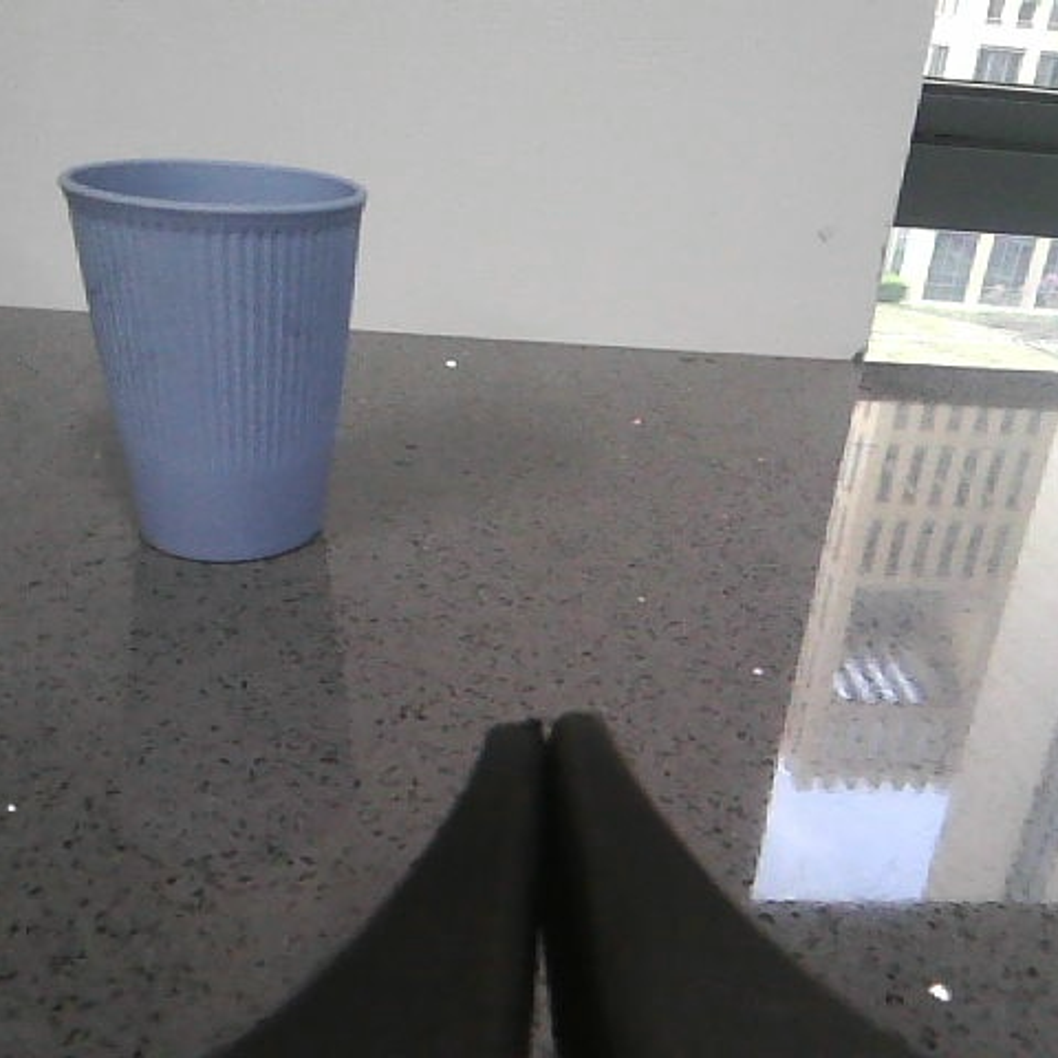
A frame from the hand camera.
Lengthwise, the light blue ribbed cup comes in at around 12.5 cm.
The real width of the light blue ribbed cup is roughly 6.6 cm.
